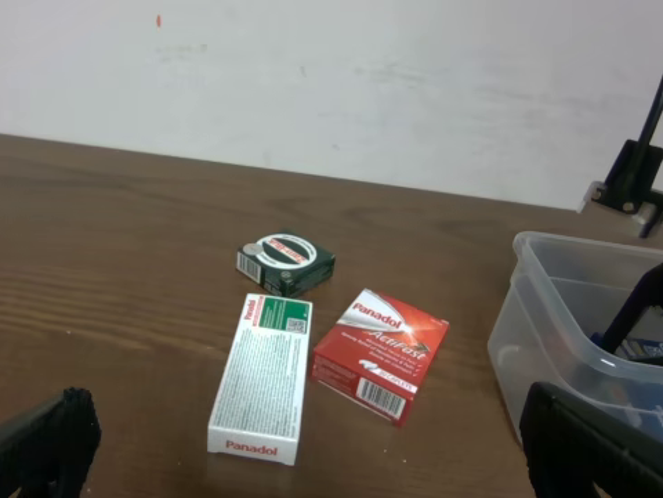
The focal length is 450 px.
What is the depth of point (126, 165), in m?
0.567
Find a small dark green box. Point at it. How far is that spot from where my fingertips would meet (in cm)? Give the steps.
Where the fingertips would meet: at (294, 409), depth ≈ 9.5 cm
Small dark green box: at (285, 262), depth ≈ 38.1 cm
Ahead = object depth − fingertip depth = 38.1 − 9.5 = 28.6 cm
Right of the fingertips ≈ -1.1 cm
Down from the fingertips ≈ -2.4 cm
Distance = √(ahead² + right² + down²) = √(28.6² + (-1.1)² + (-2.4)²) = 28.7 cm
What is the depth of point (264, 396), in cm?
26.5
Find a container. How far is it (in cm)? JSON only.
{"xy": [576, 277], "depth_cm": 33.0}
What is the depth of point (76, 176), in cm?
52.6
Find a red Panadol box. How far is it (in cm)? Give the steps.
Location: (376, 350)
Opposite edges: (330, 331), (424, 374)
Span in pixels = √((424 − 330)² + (374 − 331)²) = 103 px
Real span ≈ 6.8 cm
Distance = focal length × real span / span in pixels = 450 × 6.8 / 103 = 29.7 cm
